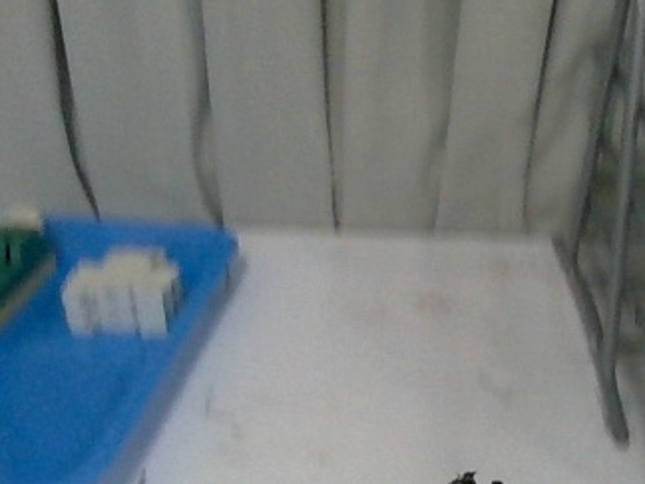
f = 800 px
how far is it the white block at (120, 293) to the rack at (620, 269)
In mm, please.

~341 mm

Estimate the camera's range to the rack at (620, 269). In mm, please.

~500 mm

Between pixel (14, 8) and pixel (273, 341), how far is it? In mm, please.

~330 mm

